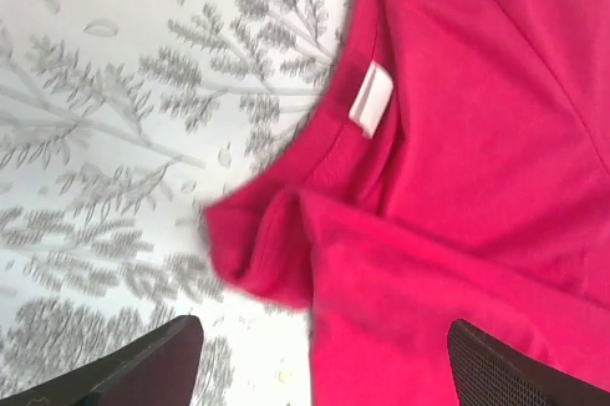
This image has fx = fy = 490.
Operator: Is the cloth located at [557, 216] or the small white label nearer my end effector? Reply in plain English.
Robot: Of the cloth located at [557, 216] and the small white label, the fingers are closer to the small white label.
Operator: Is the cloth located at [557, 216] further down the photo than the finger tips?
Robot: No.
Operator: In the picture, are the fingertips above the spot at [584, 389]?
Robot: Yes.
